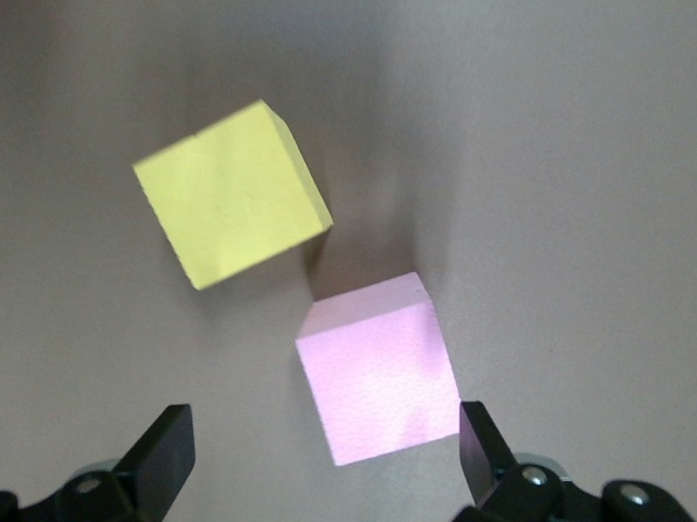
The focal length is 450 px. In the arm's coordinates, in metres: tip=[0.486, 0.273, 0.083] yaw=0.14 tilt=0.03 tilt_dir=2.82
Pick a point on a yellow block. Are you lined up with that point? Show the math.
Yellow block: pixel (229, 193)
Spot straight below the gripper: (332, 380)
Offset right in the picture ≈ -0.041 m
Offset up in the picture ≈ 0.079 m
Picture right, in the arm's axes = (cos(yaw), sin(yaw)) = (cos(0.14), sin(0.14)) = (0.990, 0.140)
Picture up, in the arm's axes = (-sin(yaw), cos(yaw)) = (-0.140, 0.990)
Move = offset right × picture right + offset up × picture up = -0.041 × (0.990, 0.140) + 0.079 × (-0.140, 0.990) = (-0.052, 0.072) m
New position = tip + move = (0.486, 0.273) + (-0.052, 0.072) = (0.434, 0.345) m
Length of the move = √((-0.052)² + 0.072²) = 0.089 m
Lined up (within 0.02 m)? 0.089 ≥ 0.02, so no
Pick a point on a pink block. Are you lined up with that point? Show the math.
Pink block: pixel (380, 383)
Spot straight below the gripper: (332, 380)
Offset right in the picture ≈ 0.021 m
Offset up in the picture ≈ -0.002 m
Picture right, in the arm's axes = (cos(yaw), sin(yaw)) = (cos(0.14), sin(0.14)) = (0.990, 0.140)
Picture up, in the arm's axes = (-sin(yaw), cos(yaw)) = (-0.140, 0.990)
Move = offset right × picture right + offset up × picture up = 0.021 × (0.990, 0.140) + (-0.002) × (-0.140, 0.990) = (0.021, 0.001) m
New position = tip + move = (0.486, 0.273) + (0.021, 0.001) = (0.507, 0.274) m
Length of the move = √(0.021² + 0.001²) = 0.021 m
Lined up (within 0.02 m)? 0.021 ≥ 0.02, so no
